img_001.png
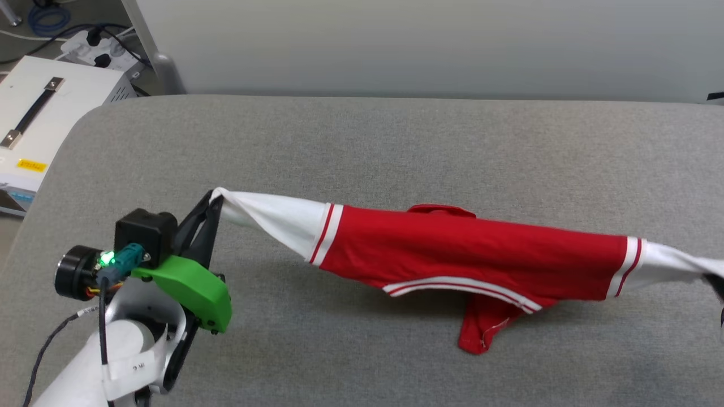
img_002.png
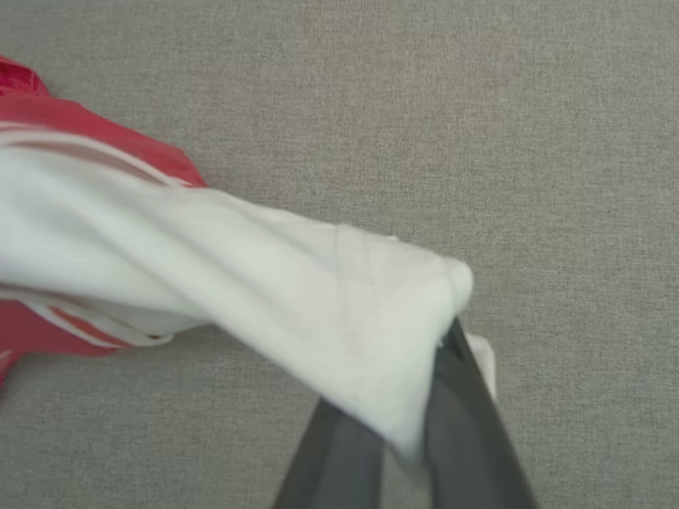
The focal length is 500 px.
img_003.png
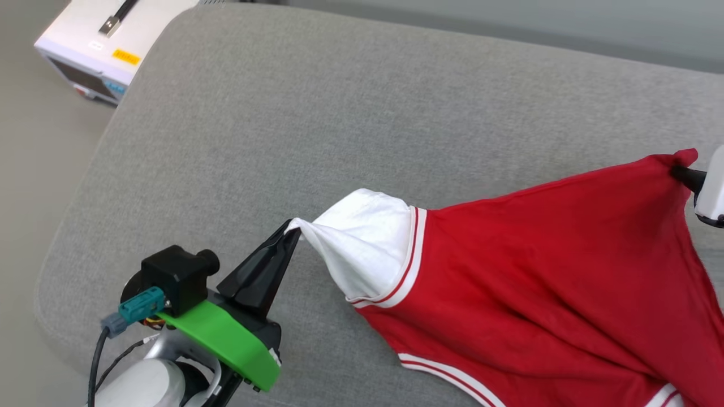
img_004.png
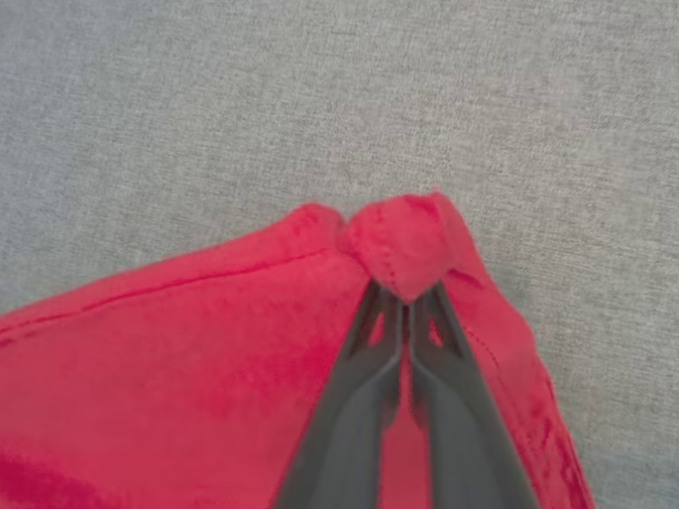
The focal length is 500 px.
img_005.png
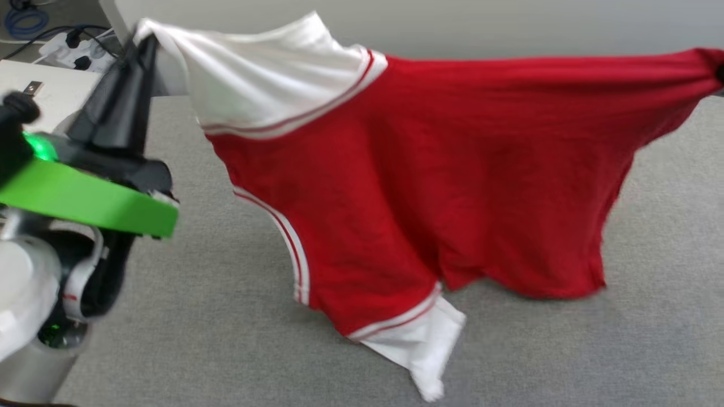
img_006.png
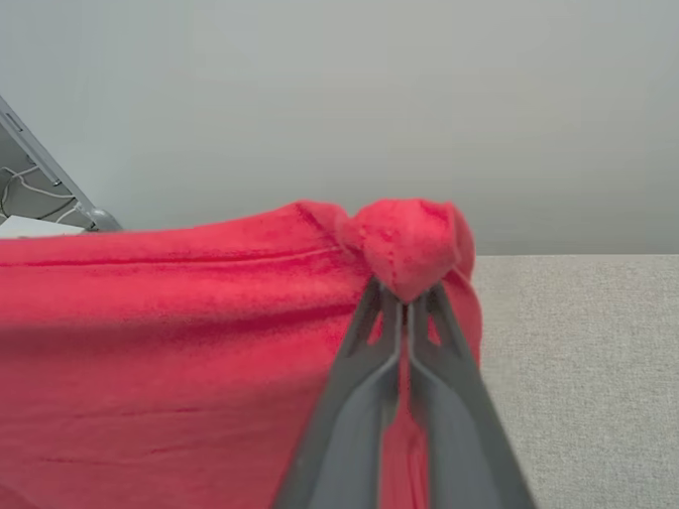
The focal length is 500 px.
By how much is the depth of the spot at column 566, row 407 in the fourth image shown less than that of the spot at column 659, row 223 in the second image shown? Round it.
7 cm
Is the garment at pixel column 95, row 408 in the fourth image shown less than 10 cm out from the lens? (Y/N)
N
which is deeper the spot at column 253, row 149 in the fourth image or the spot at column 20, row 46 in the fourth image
the spot at column 20, row 46 in the fourth image
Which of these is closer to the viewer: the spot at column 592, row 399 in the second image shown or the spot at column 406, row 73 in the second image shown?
the spot at column 592, row 399 in the second image shown
